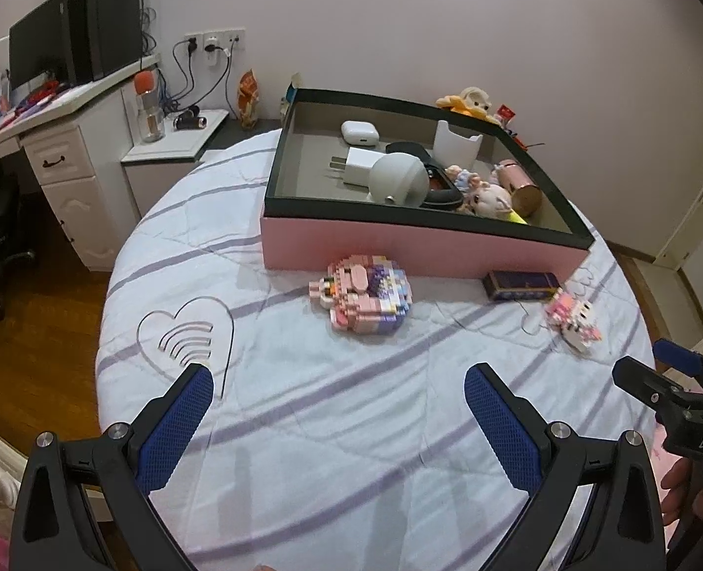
Question: Please give distance of the white wall at (442, 28) from the box at (418, 250). Measure in cm. Return JSON.
Answer: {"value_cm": 113.8}

Question: what depth is the box at (418, 250) at
Measure in cm. Return JSON.
Answer: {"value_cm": 20.4}

Question: What distance is the spot at (503, 279) from the camera at (cm)? Return JSON.
Answer: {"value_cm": 22.4}

Question: Is the spot at (563, 273) in front of the white wall at (442, 28), as seen from the camera? Return JSON.
Answer: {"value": true}

Question: Give an estimate of the distance between the spot at (178, 242) and the spot at (283, 500). Measure in cm. Return JSON.
Answer: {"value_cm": 19.2}

Question: Estimate how far from the lens the spot at (517, 71) is. Measure in cm. Return JSON.
Answer: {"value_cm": 89.3}

Question: Guess how far the spot at (303, 323) is from the lens. Measure in cm. Return JSON.
Answer: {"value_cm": 18.4}

Question: Work out which of the spot at (262, 162) and the spot at (178, 242) is closer to the camera. Return JSON.
Answer: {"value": "spot at (178, 242)"}

